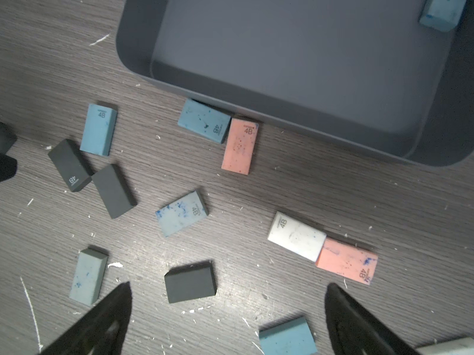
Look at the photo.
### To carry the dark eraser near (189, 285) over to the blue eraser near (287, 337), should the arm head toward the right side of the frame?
Yes

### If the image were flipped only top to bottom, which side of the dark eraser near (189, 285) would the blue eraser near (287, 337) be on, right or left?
Right

